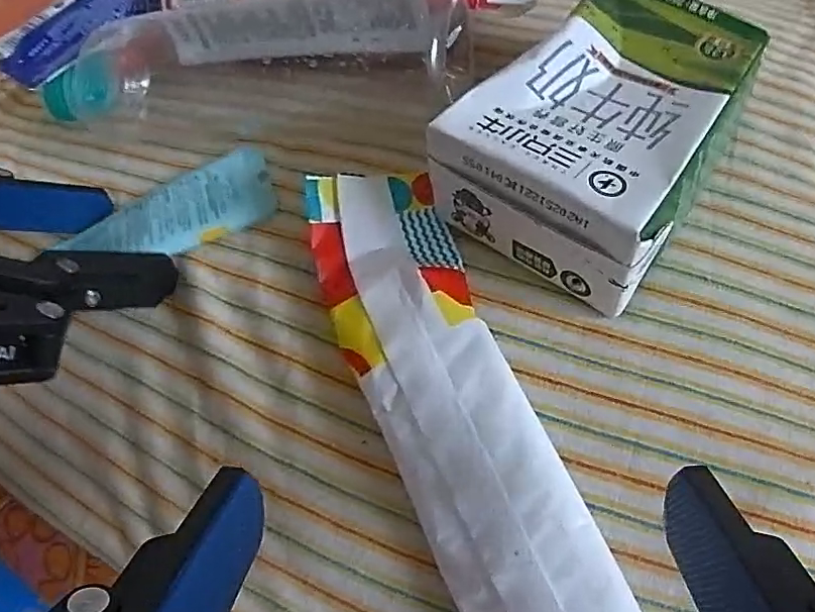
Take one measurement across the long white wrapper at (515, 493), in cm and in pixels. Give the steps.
True size ≈ 3.7 cm
Edges: (427, 538), (565, 468)
Apparent size = sqrt((565 - 427)^2 + (538 - 468)^2) = 155 px
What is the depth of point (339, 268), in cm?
17.5
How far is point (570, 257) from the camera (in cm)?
15.8
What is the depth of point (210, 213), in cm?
19.9
